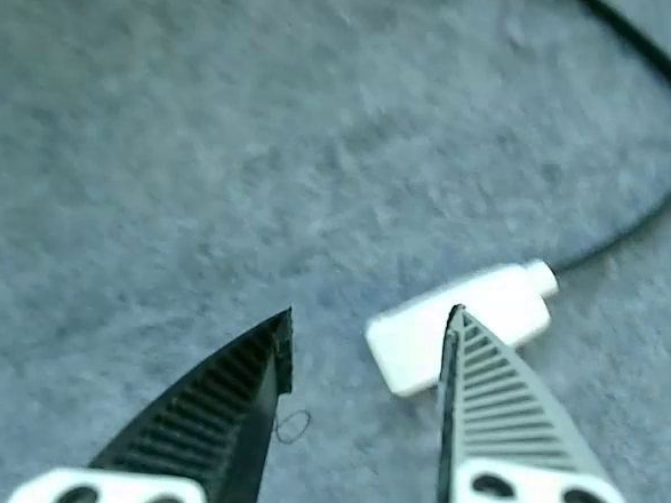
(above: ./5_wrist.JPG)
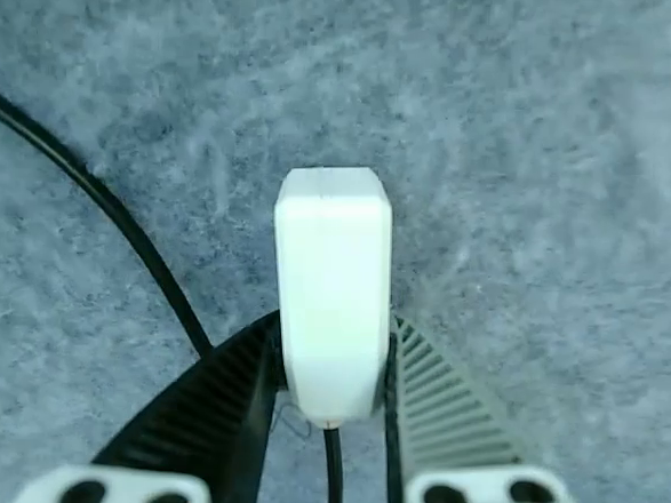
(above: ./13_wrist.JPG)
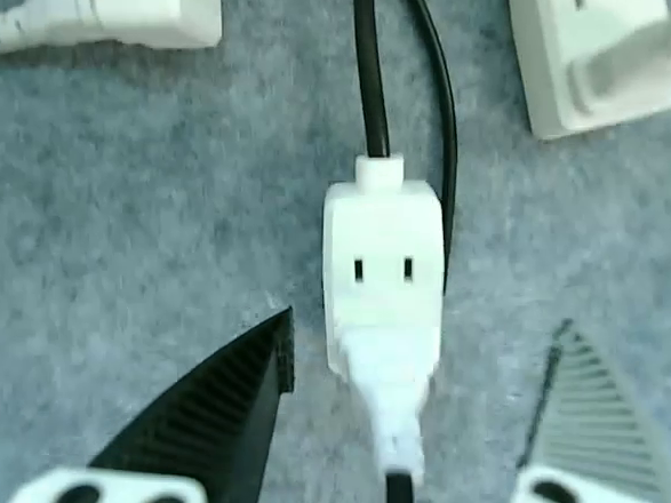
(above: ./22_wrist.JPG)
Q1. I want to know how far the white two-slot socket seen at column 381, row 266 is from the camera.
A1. approximately 120 mm

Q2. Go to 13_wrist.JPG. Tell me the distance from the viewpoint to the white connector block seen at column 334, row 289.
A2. approximately 102 mm

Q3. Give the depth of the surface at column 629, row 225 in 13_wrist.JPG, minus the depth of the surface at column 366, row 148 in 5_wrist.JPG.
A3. -49 mm

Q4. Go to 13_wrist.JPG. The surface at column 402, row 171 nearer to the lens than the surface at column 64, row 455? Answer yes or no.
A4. yes

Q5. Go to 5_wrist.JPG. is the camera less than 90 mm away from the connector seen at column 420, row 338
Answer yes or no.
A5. no

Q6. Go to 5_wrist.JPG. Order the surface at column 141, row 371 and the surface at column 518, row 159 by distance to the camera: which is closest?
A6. the surface at column 518, row 159

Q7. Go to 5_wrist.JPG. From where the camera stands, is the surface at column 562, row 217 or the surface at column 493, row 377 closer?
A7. the surface at column 493, row 377

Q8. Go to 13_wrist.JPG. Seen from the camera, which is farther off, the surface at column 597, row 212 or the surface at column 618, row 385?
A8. the surface at column 618, row 385

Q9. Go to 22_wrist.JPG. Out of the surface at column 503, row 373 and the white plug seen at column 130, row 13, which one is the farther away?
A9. the surface at column 503, row 373

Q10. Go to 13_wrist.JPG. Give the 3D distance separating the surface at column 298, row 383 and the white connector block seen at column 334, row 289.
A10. approximately 24 mm

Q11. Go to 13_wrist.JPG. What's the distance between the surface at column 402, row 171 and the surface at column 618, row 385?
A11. approximately 90 mm

